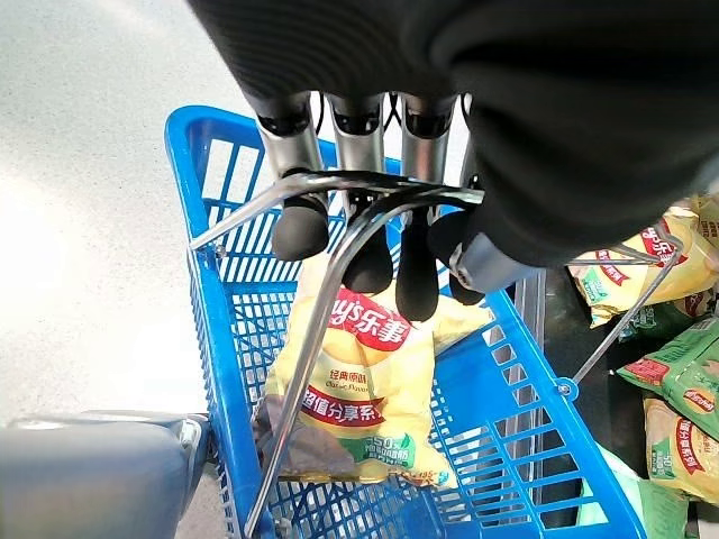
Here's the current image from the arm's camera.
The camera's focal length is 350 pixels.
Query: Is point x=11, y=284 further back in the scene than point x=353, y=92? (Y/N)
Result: Y
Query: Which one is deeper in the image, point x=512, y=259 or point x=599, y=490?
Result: It's point x=599, y=490.
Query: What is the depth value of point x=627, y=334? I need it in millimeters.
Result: Estimated at 595 mm.
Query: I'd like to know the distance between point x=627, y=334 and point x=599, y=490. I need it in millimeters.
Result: 412 mm
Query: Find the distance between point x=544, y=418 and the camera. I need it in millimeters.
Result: The depth is 390 mm.
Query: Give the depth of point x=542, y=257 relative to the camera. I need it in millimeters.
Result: I'd say 79 mm.
